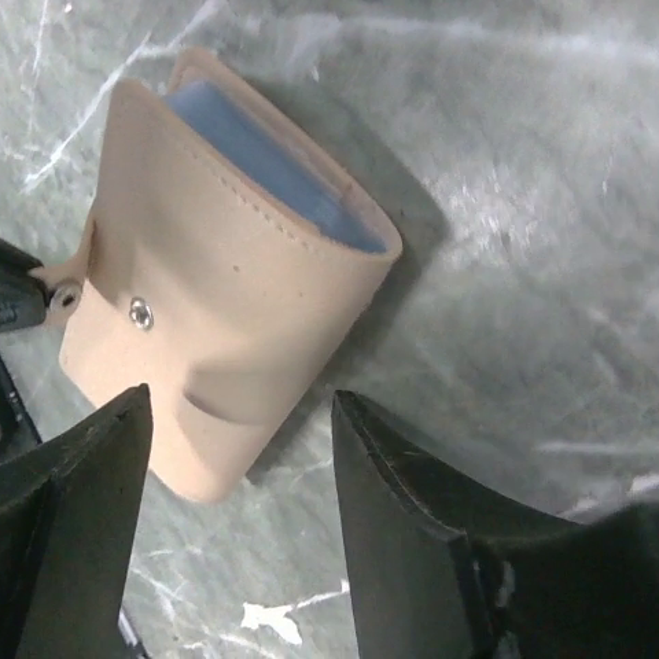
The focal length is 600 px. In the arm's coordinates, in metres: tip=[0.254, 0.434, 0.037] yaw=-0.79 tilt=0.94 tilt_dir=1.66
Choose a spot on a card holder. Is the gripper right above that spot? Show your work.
Card holder: pixel (240, 250)
Where the gripper would land: (239, 401)
Gap right in the image: about 0.010 m
Gap up in the image: about 0.041 m
Image right, in the arm's axes = (cos(yaw), sin(yaw)) = (cos(-0.79), sin(-0.79)) = (0.704, -0.710)
Image up, in the arm's axes = (-sin(yaw), cos(yaw)) = (0.710, 0.704)
Move = gap right * image right + gap up * image up = 0.010 * (0.704, -0.710) + 0.041 * (0.710, 0.704) = (0.036, 0.022) m
Target = tip + move = (0.254, 0.434) + (0.036, 0.022) = (0.290, 0.456) m
Distance to move = sqrt(0.036^2 + 0.022^2) = 0.042 m
Lined up (within 0.02 m)? 0.042 >= 0.02, so no
